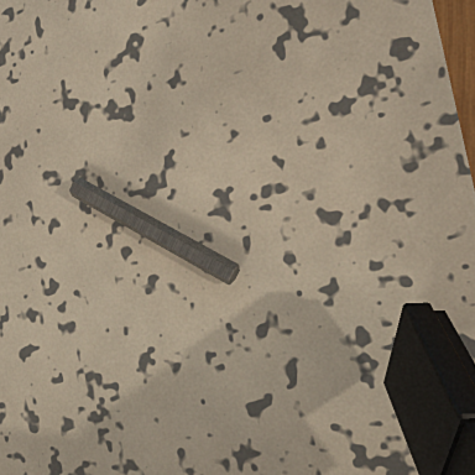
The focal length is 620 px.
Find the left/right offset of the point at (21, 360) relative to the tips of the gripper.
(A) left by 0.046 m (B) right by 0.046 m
(A) left by 0.046 m
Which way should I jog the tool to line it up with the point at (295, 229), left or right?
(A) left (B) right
(B) right
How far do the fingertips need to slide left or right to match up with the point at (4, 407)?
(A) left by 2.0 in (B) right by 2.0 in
(A) left by 2.0 in
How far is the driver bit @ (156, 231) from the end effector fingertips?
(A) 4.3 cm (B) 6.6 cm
(A) 4.3 cm
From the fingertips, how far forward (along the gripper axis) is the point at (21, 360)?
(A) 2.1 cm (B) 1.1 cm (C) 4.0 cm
(C) 4.0 cm
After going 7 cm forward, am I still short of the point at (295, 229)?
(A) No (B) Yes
(A) No
